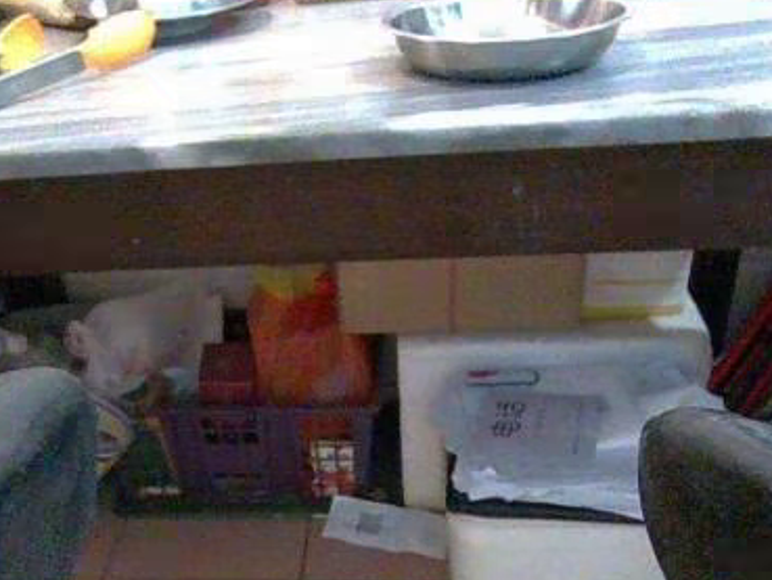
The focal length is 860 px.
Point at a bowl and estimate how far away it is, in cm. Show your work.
Pixel: (440, 45)
Opposite edges: (396, 34), (616, 34)
Size in the image = 616 - 396 = 220 px
True size ≈ 13.0 cm
Distance from the camera = focal length · true size / size in the image = 860 · 13.0 / 220 = 50.8 cm
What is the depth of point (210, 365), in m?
1.18
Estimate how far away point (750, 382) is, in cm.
124.3
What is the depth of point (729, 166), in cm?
48.9
